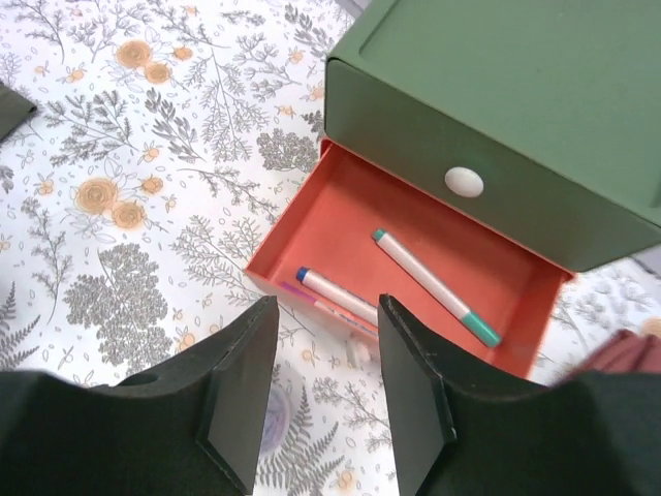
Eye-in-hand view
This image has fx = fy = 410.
### Which lies at a shorter distance from the camera: the spot at pixel (27, 191) or the open red drawer at (351, 202)?
the open red drawer at (351, 202)

### Would you say the spot at pixel (181, 469) lies more than 0.16 metres from where the camera is?
no

### In terms of distance to the camera, which is greater: the spot at pixel (422, 157) or the spot at pixel (628, 186)?
the spot at pixel (422, 157)

### What's the distance from my viewpoint to the spot at pixel (25, 73) in metres?
0.449 metres

